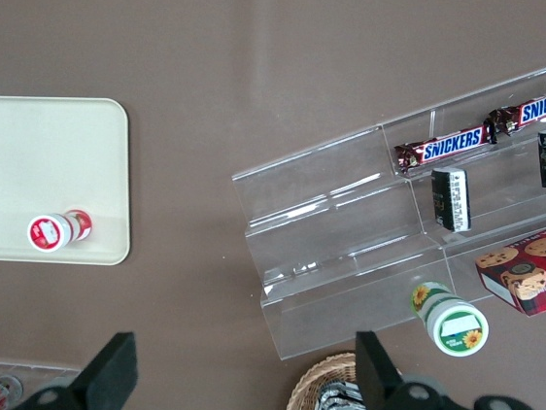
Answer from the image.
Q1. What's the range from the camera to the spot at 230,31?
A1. 55.2 centimeters

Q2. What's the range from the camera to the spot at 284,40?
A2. 55.0 centimeters

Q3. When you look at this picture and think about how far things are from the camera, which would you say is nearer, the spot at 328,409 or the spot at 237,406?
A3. the spot at 328,409

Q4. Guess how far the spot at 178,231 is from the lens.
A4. 60.0 centimeters

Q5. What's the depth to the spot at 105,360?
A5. 12.1 centimeters

